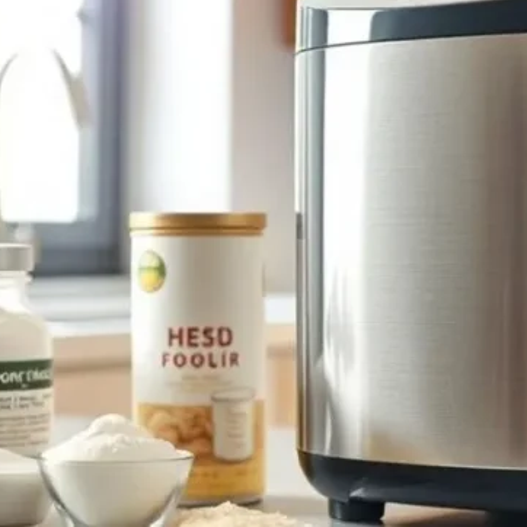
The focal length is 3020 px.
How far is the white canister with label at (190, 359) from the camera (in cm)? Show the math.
Edge pixels: (197, 212), (197, 506)
Physical span ≈ 17.7 cm
Span in pixels = 506 - 212 = 294 px
Depth = focal length · physical span / span in pixels = 3020 · 17.7 / 294 = 181.8 cm
